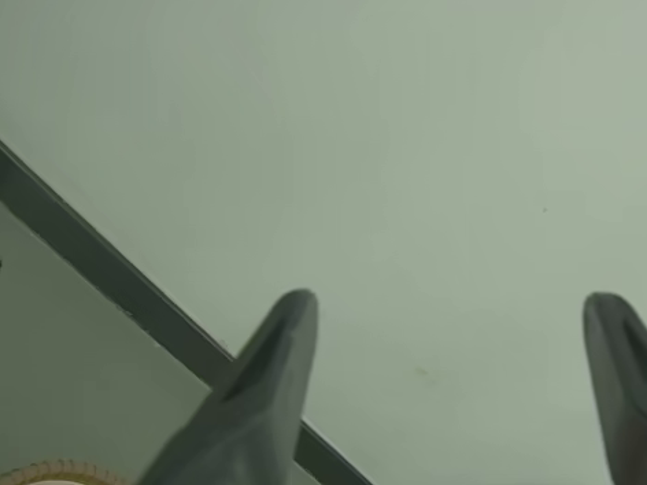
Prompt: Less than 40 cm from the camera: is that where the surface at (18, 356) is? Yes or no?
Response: No.

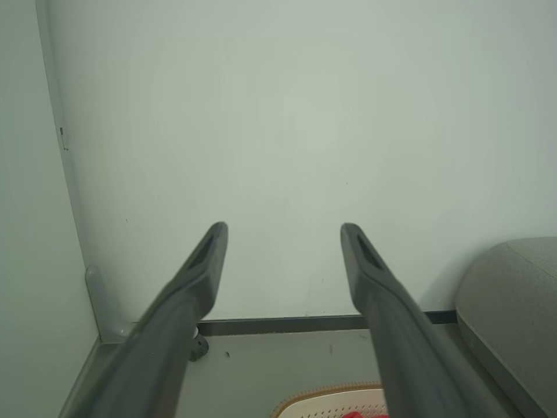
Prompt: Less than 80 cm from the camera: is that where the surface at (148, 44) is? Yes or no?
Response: Yes.

